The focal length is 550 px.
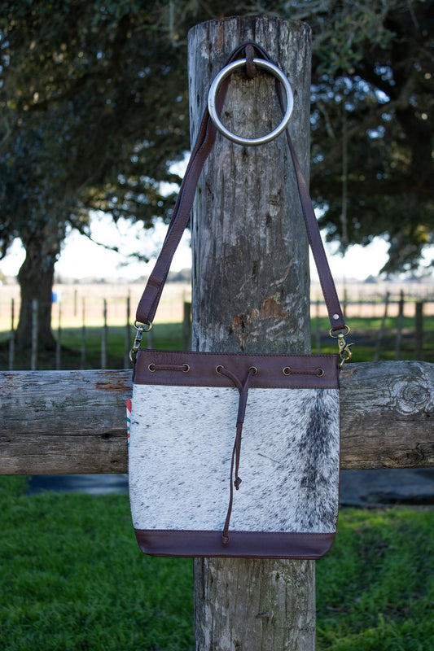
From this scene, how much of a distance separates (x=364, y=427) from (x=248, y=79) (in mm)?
967

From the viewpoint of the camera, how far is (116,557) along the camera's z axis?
3379mm

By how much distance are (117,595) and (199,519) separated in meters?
1.95

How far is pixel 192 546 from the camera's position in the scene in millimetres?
1346

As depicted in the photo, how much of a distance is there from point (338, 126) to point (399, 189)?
2521mm

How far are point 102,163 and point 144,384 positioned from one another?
6.29m

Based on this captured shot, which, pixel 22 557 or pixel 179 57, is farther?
pixel 179 57

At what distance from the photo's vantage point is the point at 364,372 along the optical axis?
1.54 m

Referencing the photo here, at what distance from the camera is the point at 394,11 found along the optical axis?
6617mm

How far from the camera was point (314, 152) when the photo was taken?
838 cm

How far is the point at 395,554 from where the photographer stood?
342cm

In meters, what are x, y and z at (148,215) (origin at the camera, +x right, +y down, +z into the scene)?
(-1.08, -1.75, 8.80)

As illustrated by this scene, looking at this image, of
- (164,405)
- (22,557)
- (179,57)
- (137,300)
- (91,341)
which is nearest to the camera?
(164,405)

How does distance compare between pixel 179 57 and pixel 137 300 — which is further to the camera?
pixel 137 300

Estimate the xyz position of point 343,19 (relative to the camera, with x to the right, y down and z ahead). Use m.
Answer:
(1.09, -2.64, 4.79)

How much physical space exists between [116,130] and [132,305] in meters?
22.1

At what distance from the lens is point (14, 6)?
5.64 metres

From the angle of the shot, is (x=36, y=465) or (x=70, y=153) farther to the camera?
(x=70, y=153)

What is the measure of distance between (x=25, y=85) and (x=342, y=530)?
19.7ft

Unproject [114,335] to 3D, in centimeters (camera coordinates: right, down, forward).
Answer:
(-358, 36, 1936)

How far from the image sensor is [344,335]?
1.37 meters

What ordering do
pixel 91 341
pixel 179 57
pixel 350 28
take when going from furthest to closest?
pixel 91 341, pixel 179 57, pixel 350 28

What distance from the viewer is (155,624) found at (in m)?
2.74
